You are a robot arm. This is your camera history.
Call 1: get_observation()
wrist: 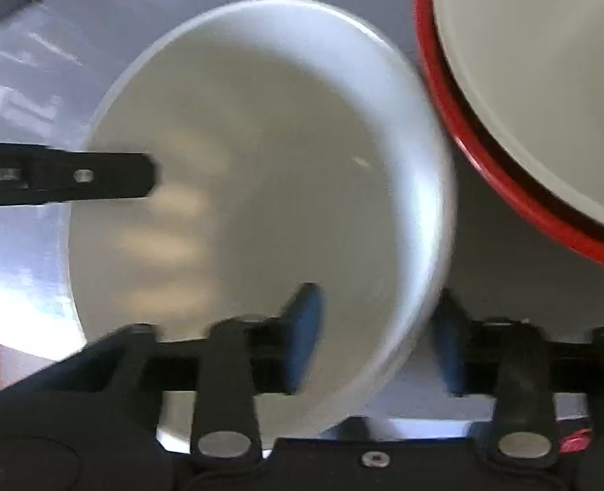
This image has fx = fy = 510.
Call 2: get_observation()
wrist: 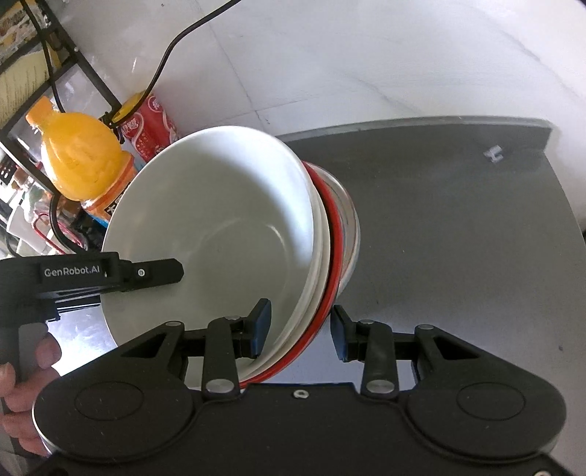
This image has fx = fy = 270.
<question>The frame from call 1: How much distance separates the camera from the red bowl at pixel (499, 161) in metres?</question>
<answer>Approx. 0.119 m</answer>
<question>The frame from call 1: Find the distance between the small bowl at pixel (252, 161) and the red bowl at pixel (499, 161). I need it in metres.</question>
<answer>Approx. 0.105 m</answer>
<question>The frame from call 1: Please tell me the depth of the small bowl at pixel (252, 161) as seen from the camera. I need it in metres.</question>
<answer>Approx. 0.197 m</answer>
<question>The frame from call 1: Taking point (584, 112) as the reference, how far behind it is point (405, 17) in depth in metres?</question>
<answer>Approx. 0.060 m</answer>
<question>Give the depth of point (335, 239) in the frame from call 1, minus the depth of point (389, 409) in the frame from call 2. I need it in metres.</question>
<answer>0.139 m</answer>
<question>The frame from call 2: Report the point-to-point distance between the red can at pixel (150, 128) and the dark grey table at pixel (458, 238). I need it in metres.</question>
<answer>Approx. 0.406 m</answer>
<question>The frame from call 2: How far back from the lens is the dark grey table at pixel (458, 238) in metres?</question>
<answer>Approx. 0.270 m</answer>
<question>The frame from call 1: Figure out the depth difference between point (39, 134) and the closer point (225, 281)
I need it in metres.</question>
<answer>Approx. 0.151 m</answer>
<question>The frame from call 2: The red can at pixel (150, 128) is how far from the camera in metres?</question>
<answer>Approx. 0.296 m</answer>
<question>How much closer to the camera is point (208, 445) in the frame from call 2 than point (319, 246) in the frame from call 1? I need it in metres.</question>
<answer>0.152 m</answer>
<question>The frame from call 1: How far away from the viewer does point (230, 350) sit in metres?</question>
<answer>Approx. 0.087 m</answer>
